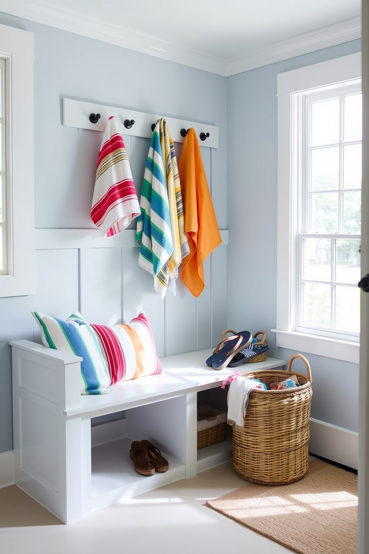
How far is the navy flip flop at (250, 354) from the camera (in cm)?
302.7
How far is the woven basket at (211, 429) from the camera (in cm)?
297.9
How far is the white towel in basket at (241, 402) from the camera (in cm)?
259.0
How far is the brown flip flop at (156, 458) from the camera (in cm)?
263.9
